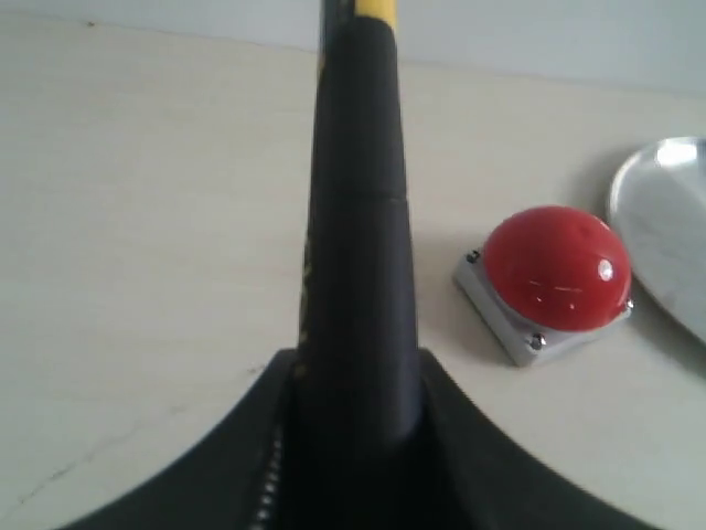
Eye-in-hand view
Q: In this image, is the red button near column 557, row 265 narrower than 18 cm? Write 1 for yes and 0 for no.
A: 1
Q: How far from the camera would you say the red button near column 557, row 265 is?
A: 322 mm
